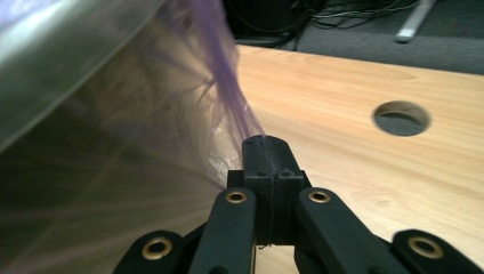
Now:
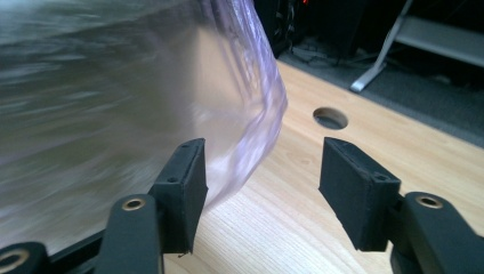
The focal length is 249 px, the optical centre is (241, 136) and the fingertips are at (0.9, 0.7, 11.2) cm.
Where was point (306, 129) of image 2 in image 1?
[369, 146]
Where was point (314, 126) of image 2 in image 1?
[379, 136]
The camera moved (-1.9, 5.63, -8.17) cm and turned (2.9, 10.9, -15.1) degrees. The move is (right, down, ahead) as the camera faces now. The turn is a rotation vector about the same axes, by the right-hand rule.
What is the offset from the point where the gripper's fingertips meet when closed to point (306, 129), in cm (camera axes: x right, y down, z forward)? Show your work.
Match in image 1: (369, 146)
Lens distortion: small
Without the rotation = (369, 146) rotated by (-2.9, -10.9, 15.1) degrees = (307, 182)
Shift in y = 182 - 129 = 53 px
Pixels from centre = 182 - 136 = 46 px
Depth = (focal length × move down - pixels from centre × move ahead) / shift = (249 × 5.63 - 46 × (-8.17)) / 53 = (1401.87 - (-375.82)) / 53 = 1777.69 / 53 = 33.5 cm
Right of the camera = (x - centre x) × depth / focal length = (306 - 241) × 33.5 / 249 = 8.7 cm
Down from the camera = (y - centre y) × depth / focal length = (129 - 136) × 33.5 / 249 = -0.9 cm
From the fingertips = (right, down, depth) - fingertips = (8.7, -0.9, 33.5) - (0.9, 0.7, 11.2) = (7.8, -1.6, 22.3) cm
Between the fingers? no
